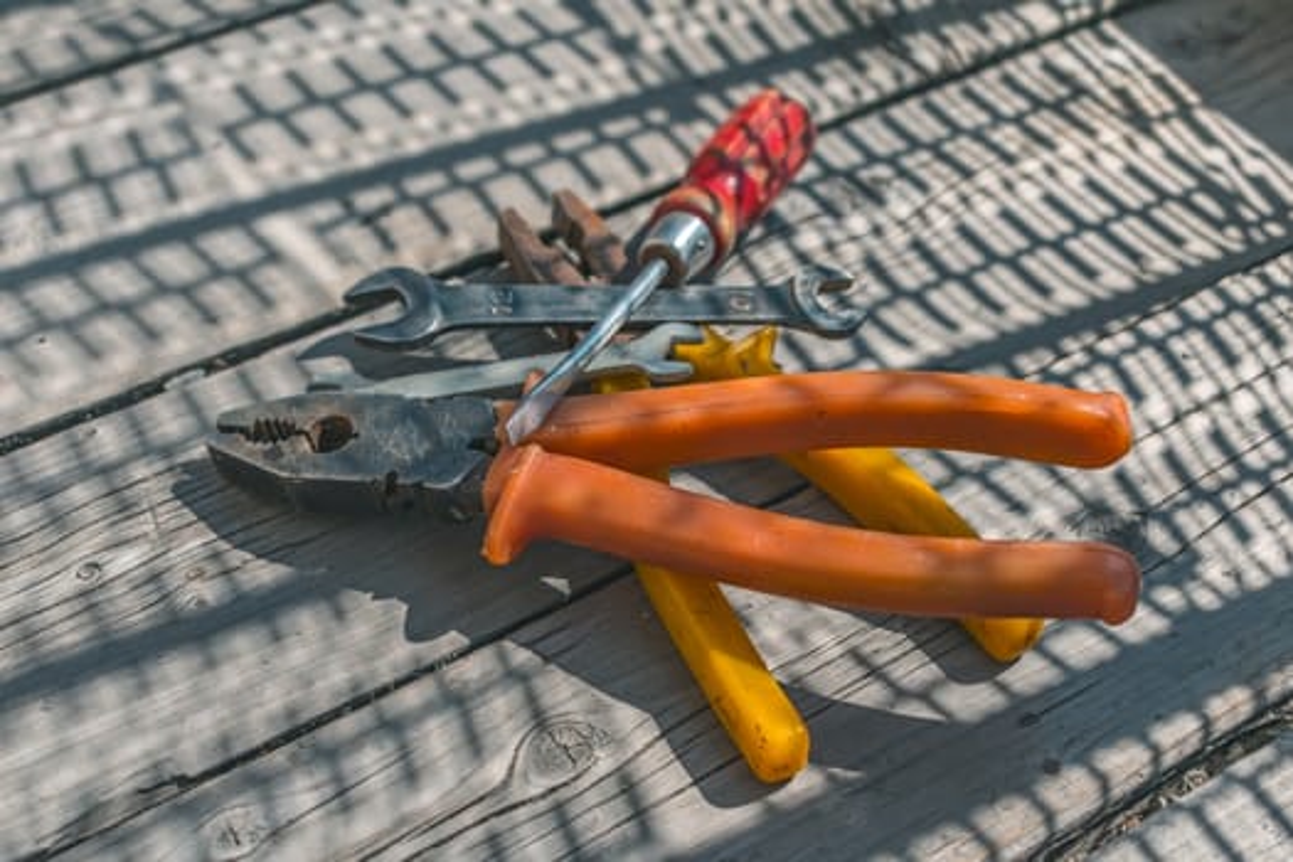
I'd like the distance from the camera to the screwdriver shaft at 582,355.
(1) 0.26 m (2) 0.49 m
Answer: (2)
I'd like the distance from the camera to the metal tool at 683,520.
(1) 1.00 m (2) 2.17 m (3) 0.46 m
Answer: (3)
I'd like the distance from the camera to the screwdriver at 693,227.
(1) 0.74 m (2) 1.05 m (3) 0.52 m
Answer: (3)
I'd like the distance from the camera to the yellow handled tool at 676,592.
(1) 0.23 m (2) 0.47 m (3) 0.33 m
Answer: (2)
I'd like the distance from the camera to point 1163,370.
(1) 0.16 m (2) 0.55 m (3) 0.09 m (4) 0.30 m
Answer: (2)
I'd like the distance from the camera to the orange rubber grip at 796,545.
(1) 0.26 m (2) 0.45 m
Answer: (2)
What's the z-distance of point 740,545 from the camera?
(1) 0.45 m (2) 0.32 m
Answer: (1)
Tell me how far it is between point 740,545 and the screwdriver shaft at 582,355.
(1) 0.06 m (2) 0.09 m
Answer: (1)
